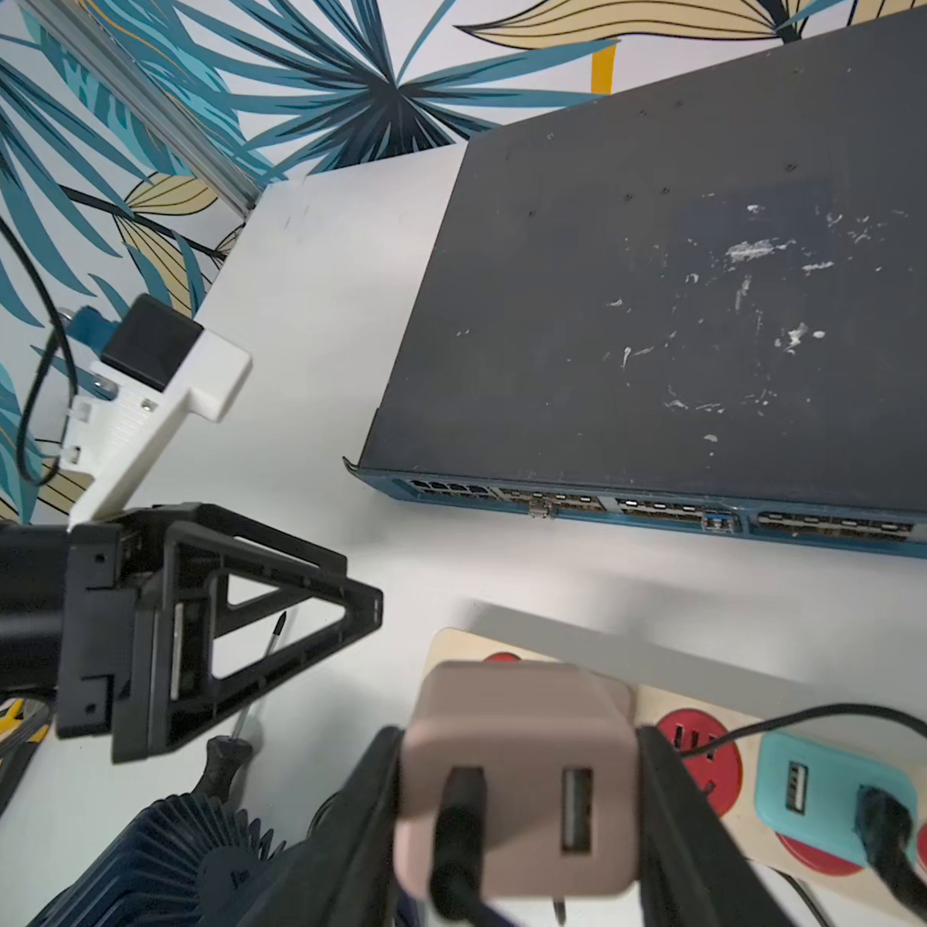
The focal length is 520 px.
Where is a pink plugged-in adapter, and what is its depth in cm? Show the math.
Position in the image: (531, 722)
Opposite edges: (400, 780), (638, 778)
Apparent size = sqrt((638 - 400)^2 + (780 - 778)^2) = 238 px
True size: about 3.8 cm
Depth = focal length * true size / apparent size = 520 * 3.8 / 238 = 8.3 cm
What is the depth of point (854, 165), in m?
0.27
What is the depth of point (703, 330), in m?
0.27
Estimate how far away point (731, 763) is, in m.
0.20
